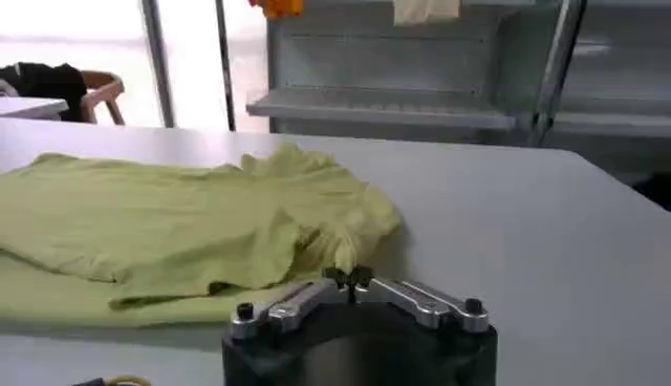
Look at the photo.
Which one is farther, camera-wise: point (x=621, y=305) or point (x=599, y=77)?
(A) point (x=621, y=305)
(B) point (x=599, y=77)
B

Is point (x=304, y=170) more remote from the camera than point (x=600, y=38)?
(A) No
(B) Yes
A

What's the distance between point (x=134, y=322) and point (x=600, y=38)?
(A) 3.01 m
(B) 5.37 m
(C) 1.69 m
C

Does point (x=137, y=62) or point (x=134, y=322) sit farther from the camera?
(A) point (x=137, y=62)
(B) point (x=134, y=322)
A

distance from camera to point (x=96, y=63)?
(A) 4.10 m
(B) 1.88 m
B

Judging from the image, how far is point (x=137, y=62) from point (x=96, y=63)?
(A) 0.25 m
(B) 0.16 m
A

